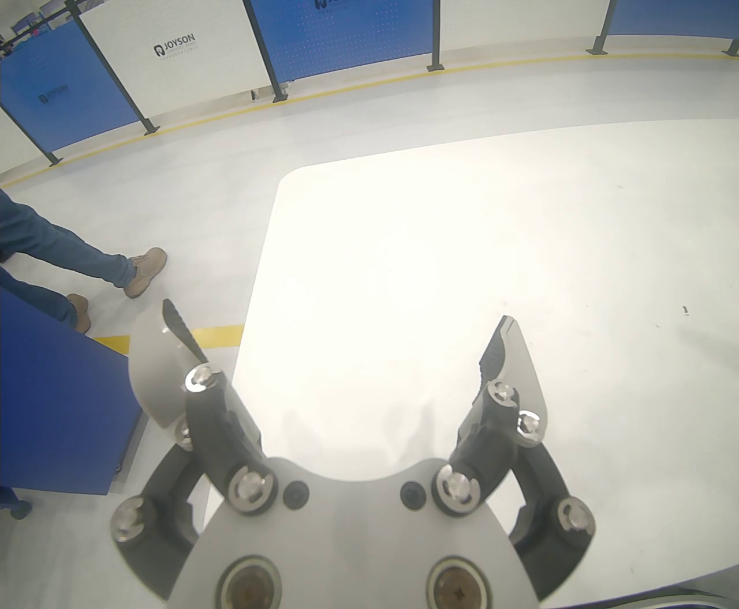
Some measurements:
**How far away does the spot at pixel (622, 275) sit from the point where this was shot? No need to be exact. Use a full sentence.**
The spot at pixel (622, 275) is at a depth of 294 millimeters.

**How far is the spot at pixel (559, 77) from where the picture was taken? No need to be exact. Use a full sentence.**
From the lens, the spot at pixel (559, 77) is about 2023 millimeters away.

**How far into the scene is the spot at pixel (435, 232), counting from the camera? No need to be exact. Use a full sentence.**
The spot at pixel (435, 232) has a depth from the camera of 379 millimeters.

**From where the camera sits, does the spot at pixel (376, 139) lie nearer than the spot at pixel (559, 299)? Reply YES or NO.**
NO

**What's the range from the camera to the spot at pixel (108, 153)? No need to be exact. Use a full sentence.**
The spot at pixel (108, 153) sits 2915 millimeters from the camera.

**I'd like the distance from the camera to the spot at pixel (629, 154). No need to be exact. Use a full sentence.**
The spot at pixel (629, 154) is at a depth of 407 millimeters.

**What's the 3D distance the spot at pixel (559, 77) to the spot at pixel (622, 275)? No need to be exact. Use a full sentence.**
A straight line from the spot at pixel (559, 77) to the spot at pixel (622, 275) would be 2796 millimeters long.

**Tell me the distance between the spot at pixel (559, 299) and the spot at pixel (435, 232). No need to be exact. Use a full sentence.**
The distance separating the spot at pixel (559, 299) and the spot at pixel (435, 232) is roughly 170 millimeters.

